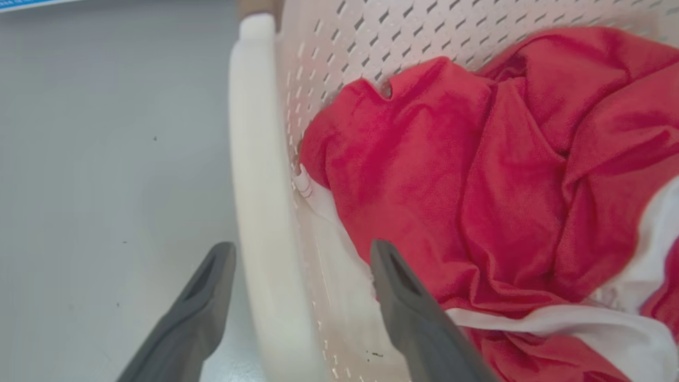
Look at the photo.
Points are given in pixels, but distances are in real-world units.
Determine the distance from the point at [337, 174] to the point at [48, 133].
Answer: approx. 18 cm
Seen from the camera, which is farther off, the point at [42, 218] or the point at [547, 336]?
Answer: the point at [42, 218]
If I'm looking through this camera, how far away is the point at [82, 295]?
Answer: approx. 19 cm
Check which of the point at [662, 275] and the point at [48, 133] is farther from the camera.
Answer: the point at [48, 133]
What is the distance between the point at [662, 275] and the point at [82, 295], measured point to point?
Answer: approx. 30 cm
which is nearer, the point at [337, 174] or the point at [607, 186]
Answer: the point at [607, 186]
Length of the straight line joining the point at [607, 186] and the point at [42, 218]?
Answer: approx. 30 cm
